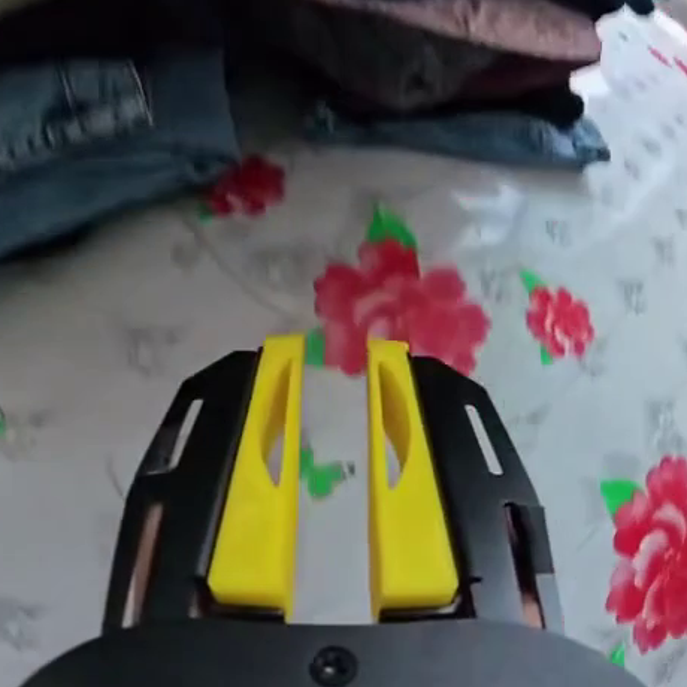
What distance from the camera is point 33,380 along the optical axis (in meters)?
0.283

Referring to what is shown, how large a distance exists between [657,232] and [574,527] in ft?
1.449

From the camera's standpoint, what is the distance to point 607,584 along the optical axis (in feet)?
1.042

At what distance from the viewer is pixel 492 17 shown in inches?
11.18

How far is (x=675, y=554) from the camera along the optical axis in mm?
340

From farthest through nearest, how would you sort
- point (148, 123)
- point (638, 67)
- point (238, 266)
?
1. point (638, 67)
2. point (238, 266)
3. point (148, 123)

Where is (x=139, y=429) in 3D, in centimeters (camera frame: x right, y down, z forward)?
(-15.4, 6.5, 29.2)

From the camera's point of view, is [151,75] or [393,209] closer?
[151,75]

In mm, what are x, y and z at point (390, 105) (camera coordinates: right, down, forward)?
(40, -201, 321)

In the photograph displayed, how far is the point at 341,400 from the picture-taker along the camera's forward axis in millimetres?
331

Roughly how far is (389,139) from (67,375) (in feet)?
1.272

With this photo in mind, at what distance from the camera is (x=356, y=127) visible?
1.319ft

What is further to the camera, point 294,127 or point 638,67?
point 638,67

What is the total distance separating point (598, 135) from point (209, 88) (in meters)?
0.478

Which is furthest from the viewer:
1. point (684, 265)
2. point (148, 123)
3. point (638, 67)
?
point (638, 67)

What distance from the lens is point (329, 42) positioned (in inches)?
11.09

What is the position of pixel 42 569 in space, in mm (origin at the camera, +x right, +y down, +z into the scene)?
(-225, 170, 239)

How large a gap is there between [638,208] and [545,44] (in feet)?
1.031

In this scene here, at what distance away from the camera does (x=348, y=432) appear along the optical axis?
324mm

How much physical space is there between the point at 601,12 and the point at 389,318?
38.8 cm

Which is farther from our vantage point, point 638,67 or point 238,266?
point 638,67

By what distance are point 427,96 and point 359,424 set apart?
0.920 ft

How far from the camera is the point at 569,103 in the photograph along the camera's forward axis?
0.444m
